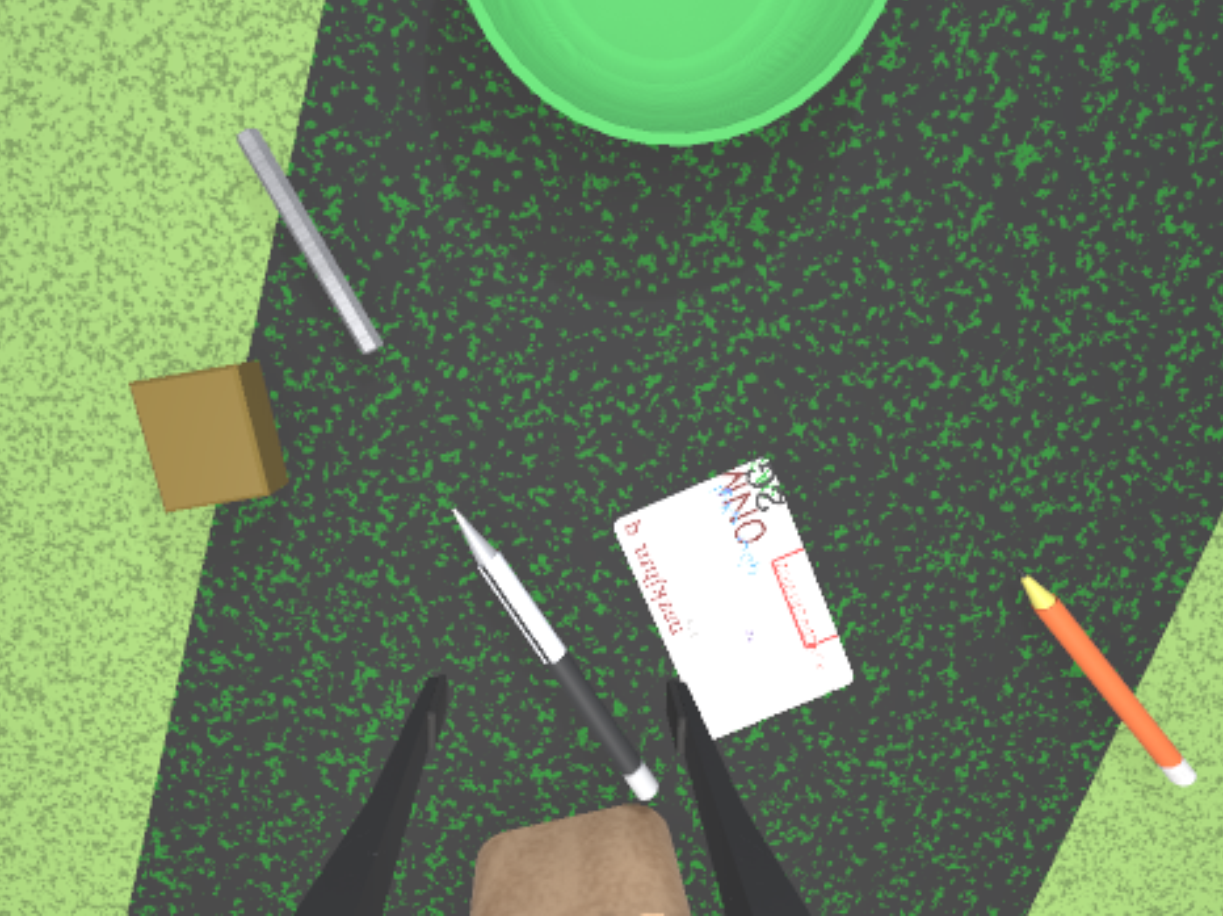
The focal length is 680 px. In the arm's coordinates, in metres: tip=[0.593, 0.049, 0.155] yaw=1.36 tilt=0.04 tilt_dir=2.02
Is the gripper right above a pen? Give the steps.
Pen: pixel (560, 662)
Spot straight below the gripper: (550, 567)
Error right in the image: about 0.003 m
Error up in the image: about -0.029 m
Image right, in the arm's axes = (cos(yaw), sin(yaw)) = (cos(1.36), sin(1.36)) = (0.209, 0.978)
Image up, in the arm's axes = (-sin(yaw), cos(yaw)) = (-0.978, 0.209)
Move = error right * image right + error up * image up = 0.003 * (0.209, 0.978) + (-0.029) * (-0.978, 0.209) = (0.029, -0.003) m
Target = tip + move = (0.593, 0.049) + (0.029, -0.003) = (0.622, 0.046) m
Length of the move = sqrt(0.029^2 + (-0.003)^2) = 0.029 m
Lined up (within 0.02 m)? 0.029 >= 0.02, so no
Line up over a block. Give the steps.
Block: pixel (211, 437)
Spot straight below the gripper: (550, 567)
Error right in the image: about -0.098 m
Error up in the image: about 0.047 m
Image right, in the arm's axes = (cos(yaw), sin(yaw)) = (cos(1.36), sin(1.36)) = (0.209, 0.978)
Image up, in the arm's axes = (-sin(yaw), cos(yaw)) = (-0.978, 0.209)
Move = error right * image right + error up * image up = -0.098 * (0.209, 0.978) + 0.047 * (-0.978, 0.209) = (-0.066, -0.086) m
Target = tip + move = (0.593, 0.049) + (-0.066, -0.086) = (0.527, -0.037) m
Length of the move = sqrt((-0.066)^2 + (-0.086)^2) = 0.108 m
Lined up before moving (within 0.02 m)? 0.108 >= 0.02, so no
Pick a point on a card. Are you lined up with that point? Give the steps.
Card: pixel (736, 597)
Spot straight below the gripper: (550, 567)
Error right in the image: about 0.061 m
Error up in the image: about -0.009 m
Image right, in the arm's axes = (cos(yaw), sin(yaw)) = (cos(1.36), sin(1.36)) = (0.209, 0.978)
Image up, in the arm's axes = (-sin(yaw), cos(yaw)) = (-0.978, 0.209)
Move = error right * image right + error up * image up = 0.061 * (0.209, 0.978) + (-0.009) * (-0.978, 0.209) = (0.022, 0.058) m
Target = tip + move = (0.593, 0.049) + (0.022, 0.058) = (0.615, 0.107) m
Length of the move = sqrt(0.022^2 + 0.058^2) = 0.062 m
Lined up (within 0.02 m)? 0.062 >= 0.02, so no
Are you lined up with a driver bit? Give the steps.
Driver bit: pixel (308, 240)
Spot straight below the gripper: (550, 567)
Error right in the image: about -0.071 m
Error up in the image: about 0.102 m
Image right, in the arm's axes = (cos(yaw), sin(yaw)) = (cos(1.36), sin(1.36)) = (0.209, 0.978)
Image up, in the arm's axes = (-sin(yaw), cos(yaw)) = (-0.978, 0.209)
Move = error right * image right + error up * image up = -0.071 * (0.209, 0.978) + 0.102 * (-0.978, 0.209) = (-0.115, -0.048) m
Target = tip + move = (0.593, 0.049) + (-0.115, -0.048) = (0.478, 0.001) m
Length of the move = sqrt((-0.115)^2 + (-0.048)^2) = 0.125 m
Lined up (within 0.02 m)? 0.125 >= 0.02, so no
